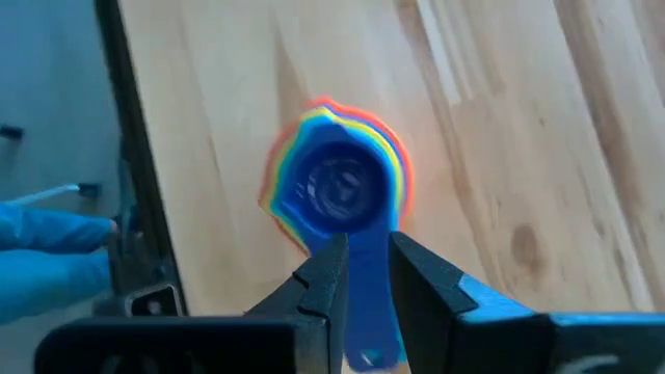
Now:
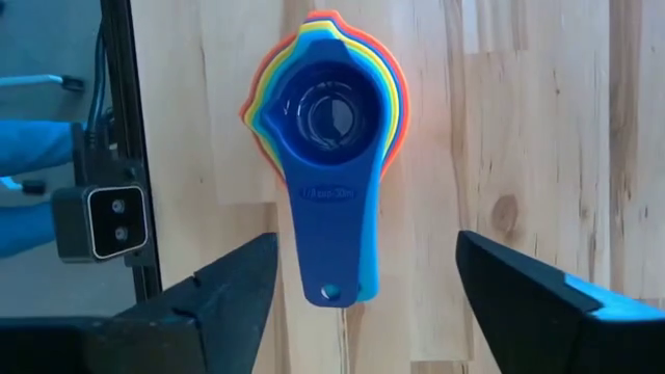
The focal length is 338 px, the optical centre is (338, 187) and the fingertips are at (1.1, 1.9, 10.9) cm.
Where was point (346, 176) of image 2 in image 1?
[365, 241]
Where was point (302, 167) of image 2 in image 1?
[324, 241]
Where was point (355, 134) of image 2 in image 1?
[366, 201]
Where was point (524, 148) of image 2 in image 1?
[525, 179]
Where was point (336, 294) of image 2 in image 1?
[378, 358]
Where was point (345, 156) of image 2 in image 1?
[361, 223]
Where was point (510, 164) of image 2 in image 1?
[516, 197]
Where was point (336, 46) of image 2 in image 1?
[335, 128]
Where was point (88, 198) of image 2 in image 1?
[129, 306]
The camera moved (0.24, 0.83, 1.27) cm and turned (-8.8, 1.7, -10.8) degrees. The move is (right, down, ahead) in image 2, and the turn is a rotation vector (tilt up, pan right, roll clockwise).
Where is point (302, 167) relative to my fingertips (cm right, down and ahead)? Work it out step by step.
Same point in image 1: (324, 241)
Lens distortion: small
With the camera's turn undone = (324, 241) rotated by (8.8, -1.7, 10.8) degrees = (309, 185)
Shift in y = 185 - 167 = 18 px
Pixels from centre = 185 - 187 = -2 px
Depth = (focal length × move down - pixels from centre × move ahead) / shift = (338 × 0.83 - (-2) × 1.27) / 18 = (280.54 - (-2.54)) / 18 = 283.08 / 18 = 15.7 cm
Right of the camera = (x - centre x) × depth / focal length = (302 - 338) × 15.7 / 338 = -1.7 cm
Down from the camera = (y - centre y) × depth / focal length = (167 - 187) × 15.7 / 338 = -0.9 cm
Offset = (right, down, depth) - fingertips = (-1.7, -0.9, 15.7) - (1.1, 1.9, 10.9) = (-2.8, -2.8, 4.8) cm
Is that point where the fingertips would close? no
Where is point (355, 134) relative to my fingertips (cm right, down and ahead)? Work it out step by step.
Same point in image 1: (366, 201)
Lens distortion: small
With the camera's turn undone = (366, 201) rotated by (8.8, -1.7, 10.8) degrees = (358, 153)
Shift in y = 153 - 134 = 19 px
Pixels from centre = 153 - 187 = -34 px
Depth = (focal length × move down - pixels from centre × move ahead) / shift = (338 × 0.83 - (-34) × 1.27) / 19 = (280.54 - (-43.18)) / 19 = 323.72 / 19 = 17.0 cm
Right of the camera = (x - centre x) × depth / focal length = (355 - 338) × 17.0 / 338 = 0.9 cm
Down from the camera = (y - centre y) × depth / focal length = (134 - 187) × 17.0 / 338 = -2.7 cm
Offset = (right, down, depth) - fingertips = (0.9, -2.7, 17.0) - (1.1, 1.9, 10.9) = (-0.2, -4.6, 6.1) cm
Is that point where the fingertips would close? no
